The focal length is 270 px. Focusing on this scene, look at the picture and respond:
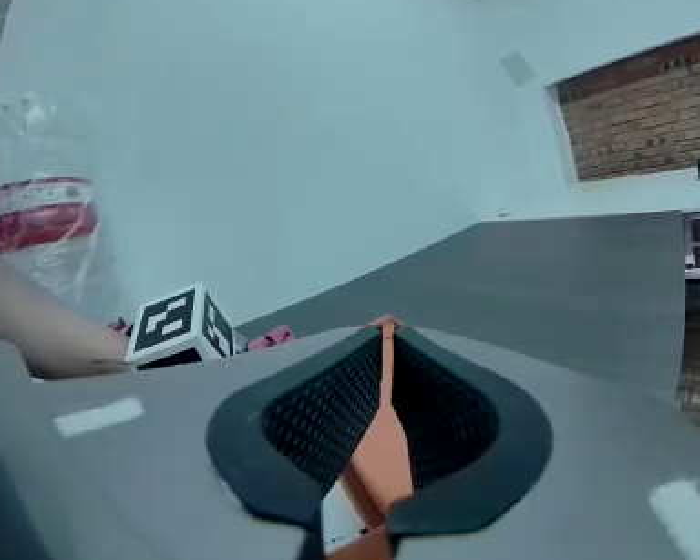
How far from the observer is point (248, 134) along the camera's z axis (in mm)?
671

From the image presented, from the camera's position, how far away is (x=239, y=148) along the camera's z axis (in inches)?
26.43

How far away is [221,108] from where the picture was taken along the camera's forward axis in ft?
2.055

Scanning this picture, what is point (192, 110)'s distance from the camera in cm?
59.8

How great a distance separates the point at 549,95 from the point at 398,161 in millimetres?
1202

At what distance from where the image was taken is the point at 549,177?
1.259 meters

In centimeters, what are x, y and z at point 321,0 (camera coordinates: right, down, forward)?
(-14.1, -93.8, 64.5)

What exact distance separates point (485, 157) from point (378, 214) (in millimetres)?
666

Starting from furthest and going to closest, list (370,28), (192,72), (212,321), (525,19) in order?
(525,19), (370,28), (192,72), (212,321)

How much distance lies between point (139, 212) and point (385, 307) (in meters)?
0.640

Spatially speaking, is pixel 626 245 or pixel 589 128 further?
pixel 589 128

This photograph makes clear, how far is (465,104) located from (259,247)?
1056 millimetres

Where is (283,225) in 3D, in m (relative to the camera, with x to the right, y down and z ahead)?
(-0.188, -0.147, 0.763)

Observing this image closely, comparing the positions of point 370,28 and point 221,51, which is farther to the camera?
point 370,28

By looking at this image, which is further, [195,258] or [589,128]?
[589,128]

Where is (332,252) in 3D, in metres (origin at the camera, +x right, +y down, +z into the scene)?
(-0.053, -0.081, 0.840)

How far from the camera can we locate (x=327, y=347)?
10.7 cm

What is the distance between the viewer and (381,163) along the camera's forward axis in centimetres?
85.9

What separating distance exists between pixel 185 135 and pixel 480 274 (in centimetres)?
82.2

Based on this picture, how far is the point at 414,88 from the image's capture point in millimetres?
865

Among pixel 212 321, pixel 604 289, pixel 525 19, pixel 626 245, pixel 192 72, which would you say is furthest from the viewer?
pixel 525 19

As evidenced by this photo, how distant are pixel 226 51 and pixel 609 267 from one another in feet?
3.573

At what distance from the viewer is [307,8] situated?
0.635 metres
